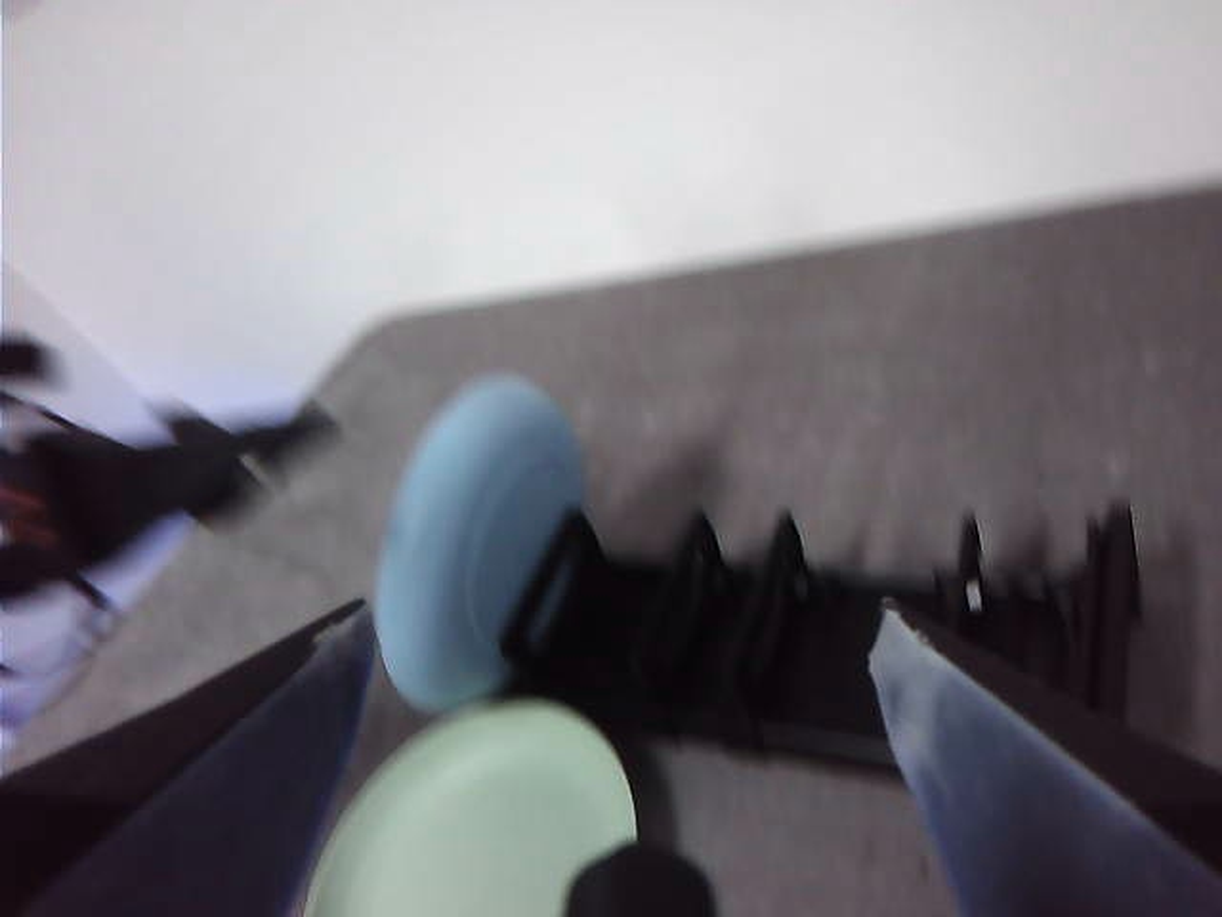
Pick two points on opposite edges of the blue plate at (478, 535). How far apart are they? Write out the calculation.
Physical size ≈ 18.4 cm
Opposite edges: (405, 697), (534, 387)
Apparent size = √((534 - 405)² + (697 - 387)²) = 336 px
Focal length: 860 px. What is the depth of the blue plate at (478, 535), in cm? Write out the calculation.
Distance from the camera = focal length × physical size / apparent size = 860 × 18.4 / 336 = 47.1 cm
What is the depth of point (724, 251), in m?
0.84
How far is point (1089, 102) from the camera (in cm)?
62.4
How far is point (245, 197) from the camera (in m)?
1.00
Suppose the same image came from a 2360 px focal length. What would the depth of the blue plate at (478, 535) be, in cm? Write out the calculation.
Distance from the camera = focal length × physical size / apparent size = 2360 × 18.4 / 336 = 129.2 cm
